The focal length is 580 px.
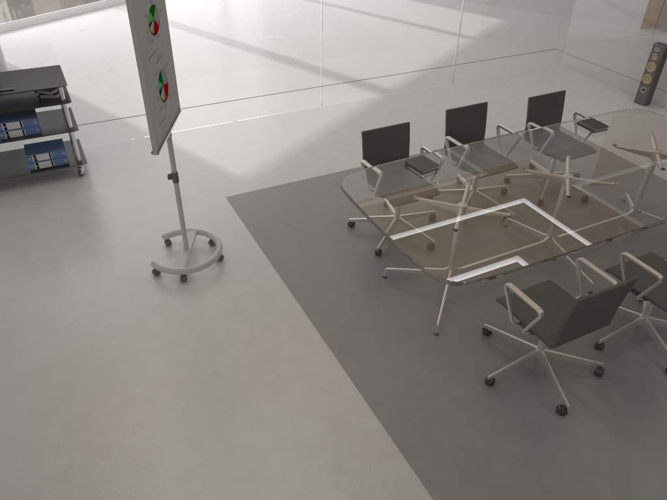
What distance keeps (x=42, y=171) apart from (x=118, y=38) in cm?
142

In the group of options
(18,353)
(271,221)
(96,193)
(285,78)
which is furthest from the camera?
(285,78)

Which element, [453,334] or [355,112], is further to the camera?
[355,112]

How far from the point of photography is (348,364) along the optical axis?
11.4 ft

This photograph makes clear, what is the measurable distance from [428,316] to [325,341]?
2.38ft

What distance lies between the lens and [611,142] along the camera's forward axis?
440cm

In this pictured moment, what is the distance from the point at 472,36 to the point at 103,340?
5773mm

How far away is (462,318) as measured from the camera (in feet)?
12.6

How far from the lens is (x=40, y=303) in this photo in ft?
12.7

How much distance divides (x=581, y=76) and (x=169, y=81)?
6138 mm

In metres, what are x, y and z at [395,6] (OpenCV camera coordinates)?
(0.69, -2.74, 6.48)

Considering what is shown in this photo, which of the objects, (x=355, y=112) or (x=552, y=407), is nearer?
(x=552, y=407)

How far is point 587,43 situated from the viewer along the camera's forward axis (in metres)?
7.64

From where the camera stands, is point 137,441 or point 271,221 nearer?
point 137,441

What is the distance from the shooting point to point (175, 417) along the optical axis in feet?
10.3

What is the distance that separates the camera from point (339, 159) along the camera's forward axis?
567 cm

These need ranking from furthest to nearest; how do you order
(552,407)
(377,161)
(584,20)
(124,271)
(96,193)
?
(584,20), (96,193), (377,161), (124,271), (552,407)

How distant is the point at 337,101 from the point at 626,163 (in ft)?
11.7

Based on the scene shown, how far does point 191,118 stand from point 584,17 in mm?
5289

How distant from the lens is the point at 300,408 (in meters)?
3.21

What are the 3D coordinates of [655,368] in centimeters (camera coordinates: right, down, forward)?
(195, 72, 350)

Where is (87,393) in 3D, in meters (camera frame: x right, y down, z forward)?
(-1.39, 0.81, 3.27)

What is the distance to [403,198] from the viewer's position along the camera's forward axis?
3672 mm
